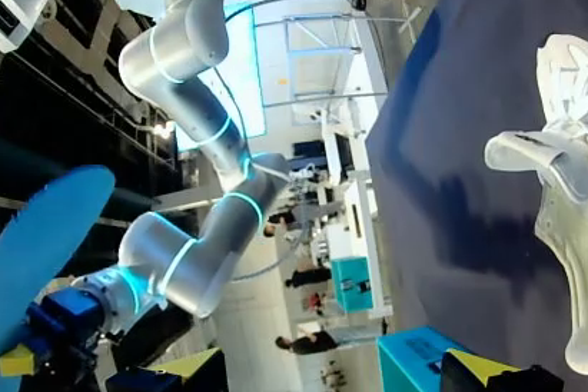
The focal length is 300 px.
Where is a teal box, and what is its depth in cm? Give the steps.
Pixel: (348, 269)
Edge pixels: (348, 258), (355, 311)
Apparent span = sqrt((355 - 348)^2 + (311 - 258)^2) = 53 px
Actual span ≈ 29.0 cm
Distance from the camera = focal length * actual span / apparent span = 300 * 29.0 / 53 = 164.2 cm
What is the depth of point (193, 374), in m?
0.08
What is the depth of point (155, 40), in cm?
32.9
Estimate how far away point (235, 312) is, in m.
6.87
